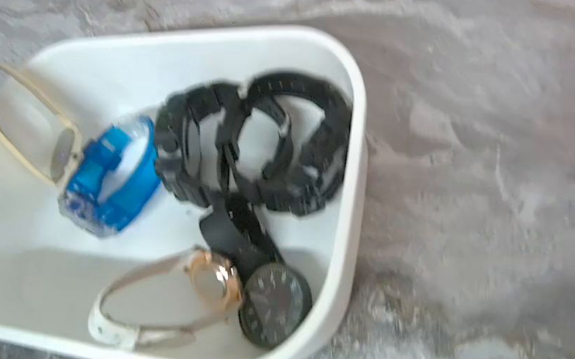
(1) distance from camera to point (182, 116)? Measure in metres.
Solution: Estimated at 0.285 m.
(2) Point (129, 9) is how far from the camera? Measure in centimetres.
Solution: Point (129, 9) sits about 43.3 cm away.
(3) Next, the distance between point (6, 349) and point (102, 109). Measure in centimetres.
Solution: Close to 15.9 cm.
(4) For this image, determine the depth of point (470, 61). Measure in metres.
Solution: That's 0.281 m.
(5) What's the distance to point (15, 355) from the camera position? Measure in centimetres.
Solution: 32.8 cm.
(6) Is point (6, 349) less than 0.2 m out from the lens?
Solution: No
